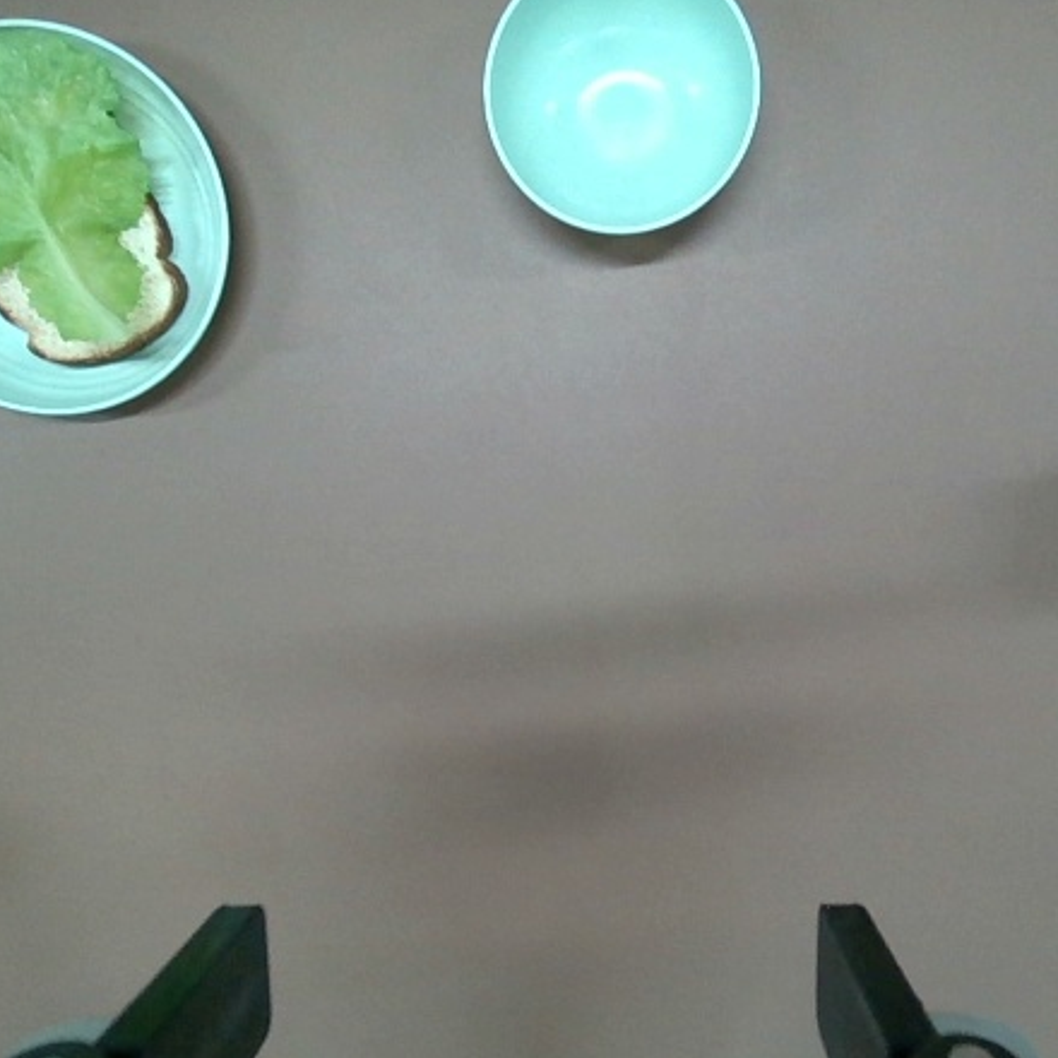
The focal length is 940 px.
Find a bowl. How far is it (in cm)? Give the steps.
Position in the image: (621, 87)
Opposite edges: (486, 109), (758, 109)
Size in the image = 758 - 486 = 272 px
True size ≈ 13.4 cm
Depth = focal length × true size / size in the image = 940 × 13.4 / 272 = 46.3 cm
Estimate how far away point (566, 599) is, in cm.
54.6
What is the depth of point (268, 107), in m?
0.50
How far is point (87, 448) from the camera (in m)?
0.53
